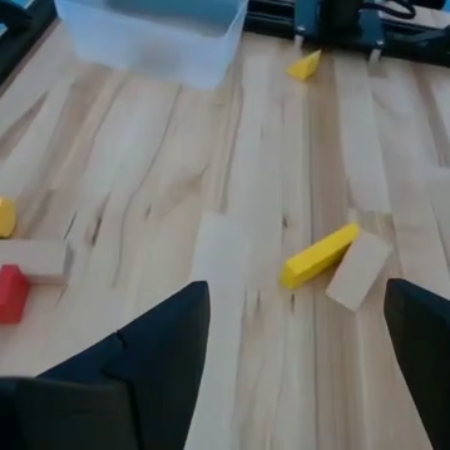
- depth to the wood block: 0.316 m.
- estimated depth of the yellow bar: 0.314 m.
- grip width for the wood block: 0.029 m.
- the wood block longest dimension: 0.059 m.
